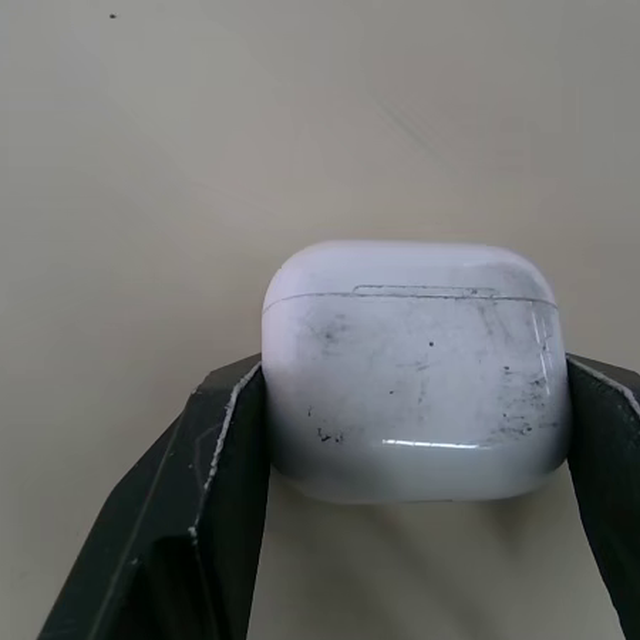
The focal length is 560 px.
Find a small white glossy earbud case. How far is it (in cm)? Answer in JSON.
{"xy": [416, 354], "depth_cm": 8.5}
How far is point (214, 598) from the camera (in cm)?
6.3
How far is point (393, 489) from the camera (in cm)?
8.3
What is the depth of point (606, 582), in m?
0.078
